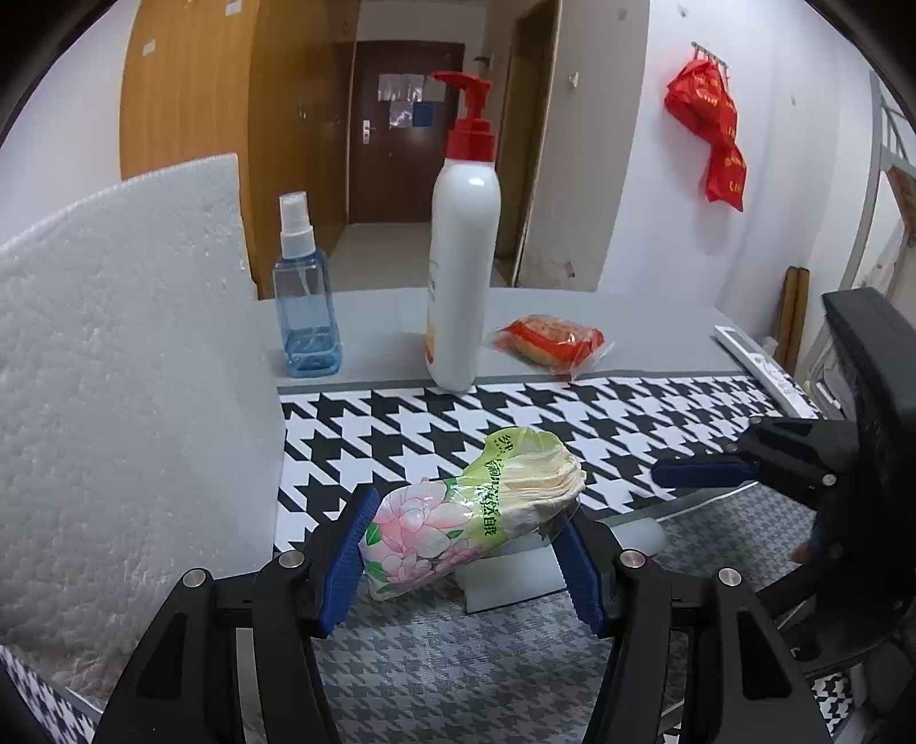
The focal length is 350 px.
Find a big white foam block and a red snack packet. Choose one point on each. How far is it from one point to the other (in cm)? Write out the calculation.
Big white foam block: at (160, 391), depth ≈ 6.7 cm
Red snack packet: at (564, 347), depth ≈ 25.6 cm
Offset across the image ≈ 16.0 cm
Depth offset = 25.6 - 6.7 = 18.9 cm
Total distance = √(offset across the image² + depth offset²) = √(16.0² + 18.9²) = 24.8 cm
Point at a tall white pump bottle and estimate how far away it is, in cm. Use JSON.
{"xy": [465, 197], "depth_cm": 16.0}
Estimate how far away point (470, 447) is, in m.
0.205
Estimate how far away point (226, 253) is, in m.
0.106
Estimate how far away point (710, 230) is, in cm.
108.7
